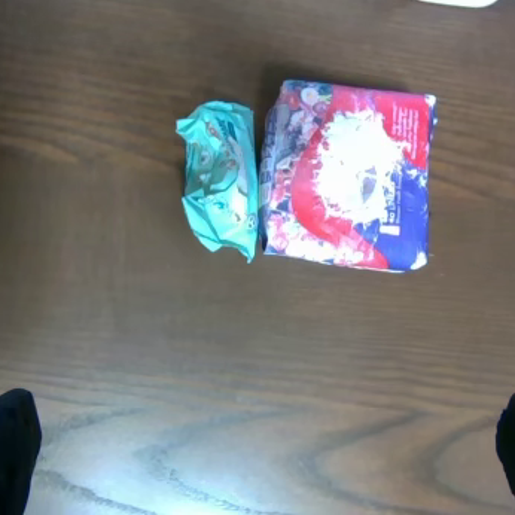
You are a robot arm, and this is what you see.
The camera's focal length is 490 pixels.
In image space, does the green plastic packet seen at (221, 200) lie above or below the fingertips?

The green plastic packet seen at (221, 200) appears above the fingertips in the 2D image.

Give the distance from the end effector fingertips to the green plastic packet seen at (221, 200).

The green plastic packet seen at (221, 200) is 261 mm away.

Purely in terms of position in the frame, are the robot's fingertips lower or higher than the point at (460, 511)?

The robot's fingertips are higher in the frame.

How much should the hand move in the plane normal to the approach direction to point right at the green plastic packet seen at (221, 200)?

The alignment correction needed for the green plastic packet seen at (221, 200) in the gripper frame is 32 mm left and 50 mm down.

